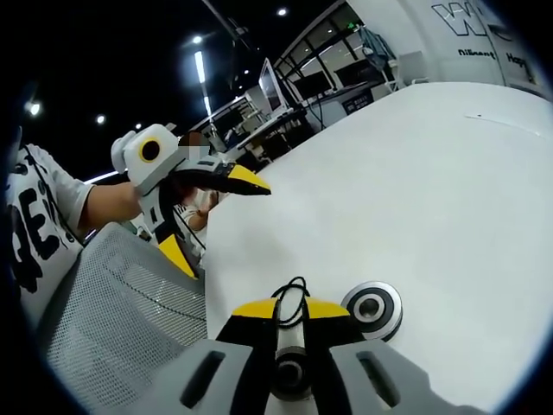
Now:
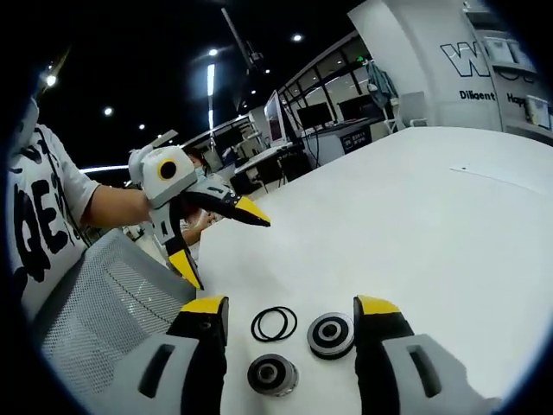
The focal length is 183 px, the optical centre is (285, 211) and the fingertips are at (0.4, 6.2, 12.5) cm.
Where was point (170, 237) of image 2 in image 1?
[160, 223]
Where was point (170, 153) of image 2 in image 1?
[151, 132]
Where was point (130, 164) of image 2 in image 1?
[113, 154]
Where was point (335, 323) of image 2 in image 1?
[376, 297]
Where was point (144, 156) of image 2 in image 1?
[127, 142]
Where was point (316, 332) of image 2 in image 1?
[351, 311]
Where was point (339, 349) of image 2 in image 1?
[384, 332]
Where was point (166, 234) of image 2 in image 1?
[155, 221]
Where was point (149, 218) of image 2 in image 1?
[139, 207]
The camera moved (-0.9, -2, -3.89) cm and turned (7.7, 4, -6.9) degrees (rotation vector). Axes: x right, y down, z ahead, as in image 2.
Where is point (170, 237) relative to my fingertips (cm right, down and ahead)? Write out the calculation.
Match in image 1: (160, 223)
Lens distortion: too large to triangulate
Estimated depth: about 18.3 cm
Right of the camera: about -13.4 cm
Down from the camera: about 3.0 cm
Offset = (right, down, depth) - fingertips = (-13.4, 3.0, 18.3) - (0.4, 6.2, 12.5) = (-13.8, -3.2, 5.8) cm
Is that point where the fingertips would close? no
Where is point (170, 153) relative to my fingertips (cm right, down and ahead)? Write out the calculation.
Match in image 1: (151, 132)
Lens distortion: too large to triangulate
Estimated depth: about 18.8 cm
Right of the camera: about -14.3 cm
Down from the camera: about -7.3 cm
Offset = (right, down, depth) - fingertips = (-14.3, -7.3, 18.8) - (0.4, 6.2, 12.5) = (-14.7, -13.5, 6.3) cm
Is that point where the fingertips would close? no
